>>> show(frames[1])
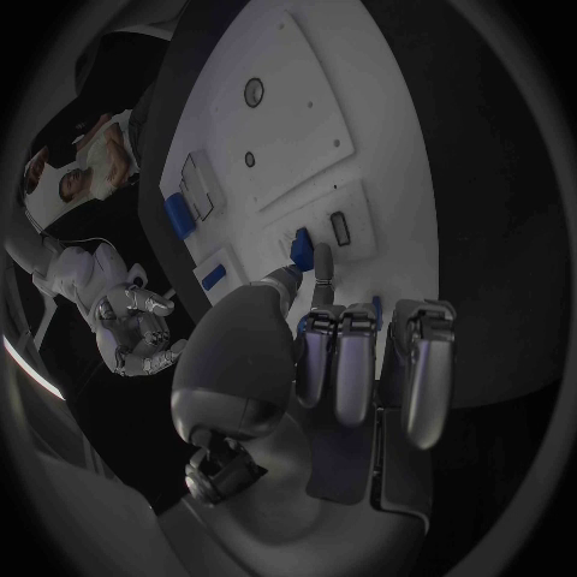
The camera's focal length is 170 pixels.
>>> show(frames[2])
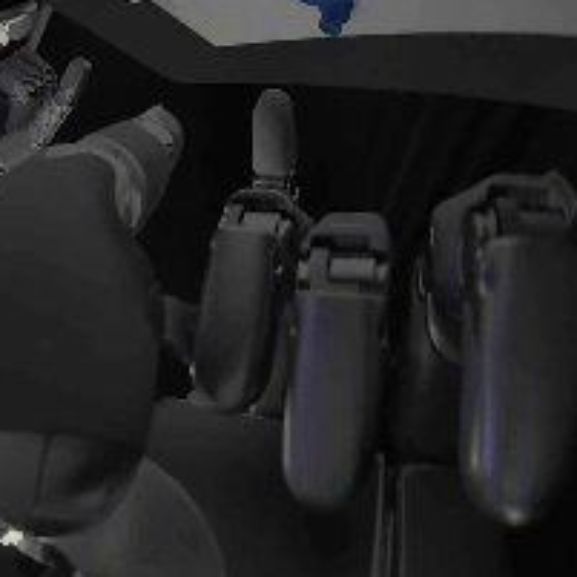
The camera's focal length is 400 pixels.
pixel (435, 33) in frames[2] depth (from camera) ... 23.1 cm
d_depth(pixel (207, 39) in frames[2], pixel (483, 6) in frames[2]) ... 20.6 cm
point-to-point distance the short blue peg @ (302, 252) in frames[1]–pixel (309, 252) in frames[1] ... 1.2 cm
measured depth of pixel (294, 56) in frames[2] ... 36.8 cm
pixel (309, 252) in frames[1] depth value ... 14.3 cm
